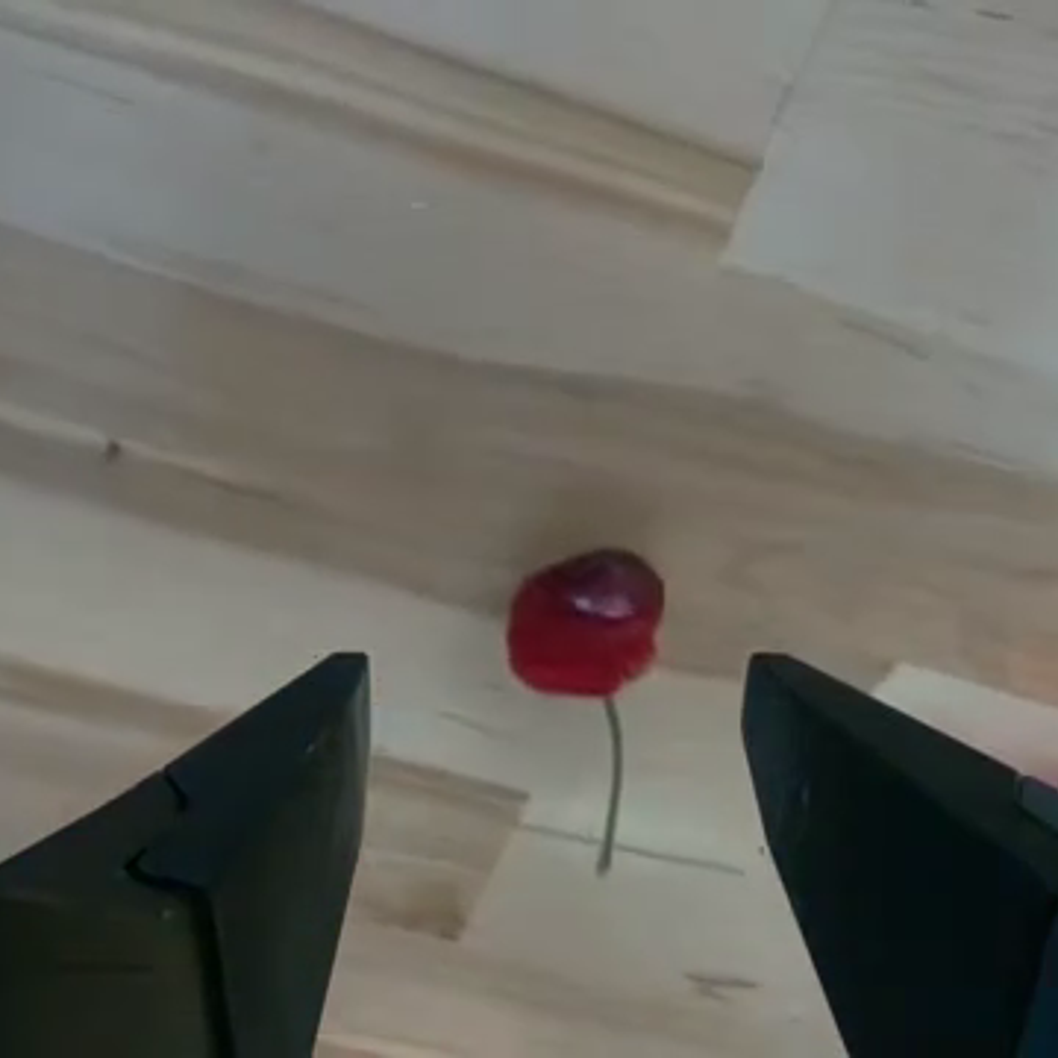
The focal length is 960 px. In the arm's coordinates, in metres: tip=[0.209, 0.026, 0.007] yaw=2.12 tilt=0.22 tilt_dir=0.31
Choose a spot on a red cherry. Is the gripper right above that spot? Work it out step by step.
Red cherry: pixel (589, 621)
Where the gripper would land: (576, 646)
Error right in the image ≈ 0.001 m
Error up in the image ≈ 0.003 m
Image right, in the arm's axes = (cos(yaw), sin(yaw)) = (cos(2.12), sin(2.12)) = (-0.522, 0.853)
Image up, in the arm's axes = (-sin(yaw), cos(yaw)) = (-0.853, -0.522)
Move = error right × image right + error up × image up = 0.001 × (-0.522, 0.853) + 0.003 × (-0.853, -0.522) = (-0.003, -0.001) m
New position = tip + move = (0.209, 0.026) + (-0.003, -0.001) = (0.206, 0.025) m
Length of the move = √((-0.003)² + (-0.001)²) = 0.003 m
Lined up (within 0.02 m)? 0.003 < 0.02, so yes
